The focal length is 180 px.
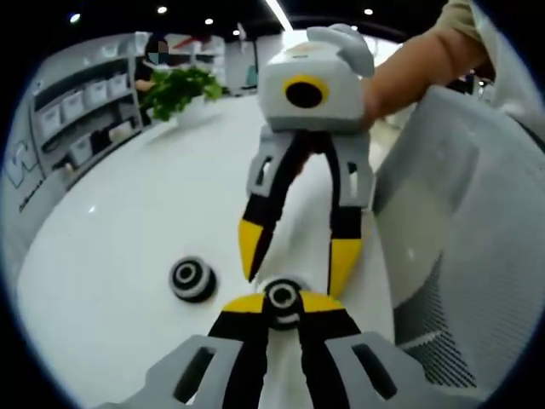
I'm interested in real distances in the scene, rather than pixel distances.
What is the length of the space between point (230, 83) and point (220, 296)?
202.67 inches

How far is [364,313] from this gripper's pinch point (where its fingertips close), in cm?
7.2

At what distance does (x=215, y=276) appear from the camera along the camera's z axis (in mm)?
157

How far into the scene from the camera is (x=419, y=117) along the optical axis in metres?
0.16

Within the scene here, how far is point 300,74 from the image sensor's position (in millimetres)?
82

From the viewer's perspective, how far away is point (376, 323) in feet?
0.37

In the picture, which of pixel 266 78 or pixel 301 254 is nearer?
pixel 266 78

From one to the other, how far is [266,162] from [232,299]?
12.2 cm

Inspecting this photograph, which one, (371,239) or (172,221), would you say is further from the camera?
(172,221)

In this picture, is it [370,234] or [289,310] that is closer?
[289,310]

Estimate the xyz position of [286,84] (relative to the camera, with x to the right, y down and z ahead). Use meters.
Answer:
(0.004, -0.073, 0.089)

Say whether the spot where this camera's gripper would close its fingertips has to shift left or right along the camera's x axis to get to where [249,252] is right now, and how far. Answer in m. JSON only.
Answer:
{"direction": "left", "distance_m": 0.026}

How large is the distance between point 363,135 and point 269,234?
0.11 meters

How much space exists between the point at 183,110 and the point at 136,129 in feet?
5.94

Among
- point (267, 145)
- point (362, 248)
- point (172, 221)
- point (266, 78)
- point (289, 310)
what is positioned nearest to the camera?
point (266, 78)

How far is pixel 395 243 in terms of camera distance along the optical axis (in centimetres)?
20.1

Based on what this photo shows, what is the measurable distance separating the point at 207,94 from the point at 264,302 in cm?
77.0

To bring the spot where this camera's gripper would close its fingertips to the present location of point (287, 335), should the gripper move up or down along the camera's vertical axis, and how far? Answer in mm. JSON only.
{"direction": "down", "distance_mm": 38}

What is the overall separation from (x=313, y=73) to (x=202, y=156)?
0.35 m

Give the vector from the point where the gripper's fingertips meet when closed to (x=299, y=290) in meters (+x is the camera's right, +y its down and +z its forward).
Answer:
(0.011, 0.002, 0.010)

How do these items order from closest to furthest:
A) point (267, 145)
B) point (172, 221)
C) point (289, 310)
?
point (289, 310) → point (267, 145) → point (172, 221)

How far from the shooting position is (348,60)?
0.08 metres

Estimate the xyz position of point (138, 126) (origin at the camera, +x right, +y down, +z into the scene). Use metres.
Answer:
(-1.822, -1.070, 1.627)

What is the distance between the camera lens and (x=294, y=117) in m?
0.12

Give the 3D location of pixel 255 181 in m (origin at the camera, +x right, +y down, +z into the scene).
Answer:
(-0.020, -0.023, 0.144)

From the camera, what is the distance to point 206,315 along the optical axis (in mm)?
126

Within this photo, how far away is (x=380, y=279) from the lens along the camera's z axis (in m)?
0.14
